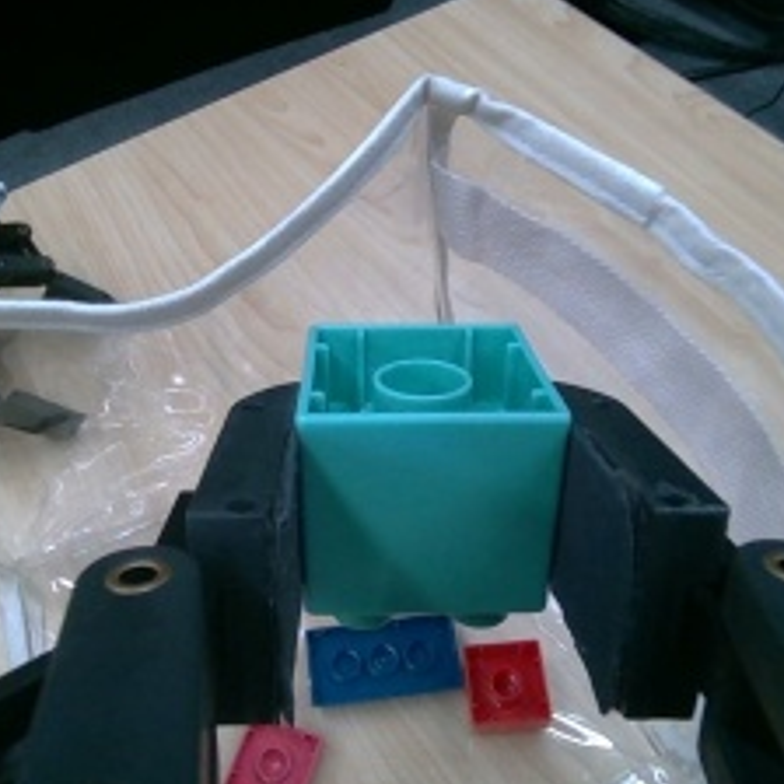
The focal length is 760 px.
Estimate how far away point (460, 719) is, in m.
0.319
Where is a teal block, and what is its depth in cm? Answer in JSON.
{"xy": [432, 477], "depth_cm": 9.1}
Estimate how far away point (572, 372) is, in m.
0.410
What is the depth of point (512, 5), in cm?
60.5
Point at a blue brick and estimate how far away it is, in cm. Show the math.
Position in the image: (379, 656)
Edge pixels: (308, 670), (455, 654)
Apparent size = √((455 − 308)² + (670 − 654)²) = 148 px
Real size ≈ 6.2 cm
Distance = focal length × real size / apparent size = 760 × 6.2 / 148 = 31.8 cm
